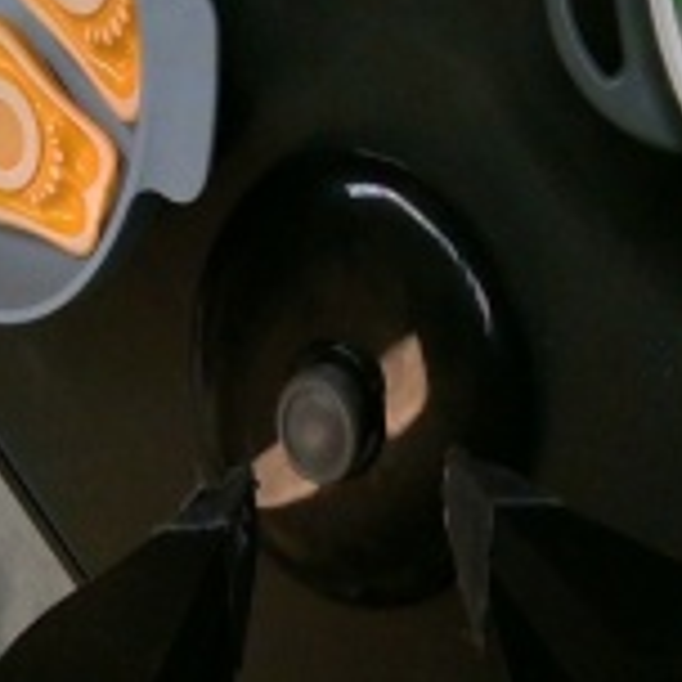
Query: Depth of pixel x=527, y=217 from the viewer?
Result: 20.4 cm or so.
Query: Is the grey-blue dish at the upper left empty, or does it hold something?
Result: The dish holds orange, toast-shaped pieces.
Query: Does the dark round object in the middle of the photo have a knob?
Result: Yes, it has a knob.
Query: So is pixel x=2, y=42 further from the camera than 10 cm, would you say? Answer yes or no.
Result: yes
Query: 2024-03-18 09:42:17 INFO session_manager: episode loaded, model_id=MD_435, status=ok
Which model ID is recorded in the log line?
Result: MD_435
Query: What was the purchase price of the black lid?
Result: The price of the lid cannot be determined from the photo.
